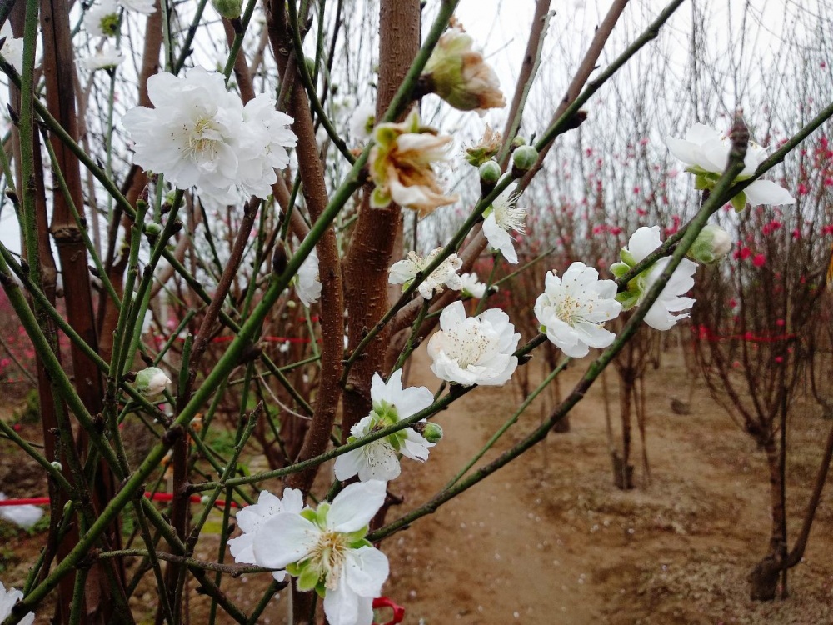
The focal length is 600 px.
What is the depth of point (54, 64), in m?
0.329
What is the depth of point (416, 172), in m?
0.173
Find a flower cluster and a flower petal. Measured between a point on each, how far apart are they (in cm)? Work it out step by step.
Flower cluster: at (210, 136), depth: about 24.5 cm
Flower petal: at (284, 540), depth: about 23.0 cm
Offset in the image plane: about 16.1 cm
Depth offset = 24.5 - 23.0 = 1.5 cm
Straight-line distance = sqrt(offset in the image plane^2 + depth offset^2) = sqrt(16.1^2 + 1.5^2) = 16.2 cm
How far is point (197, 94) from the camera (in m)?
0.252
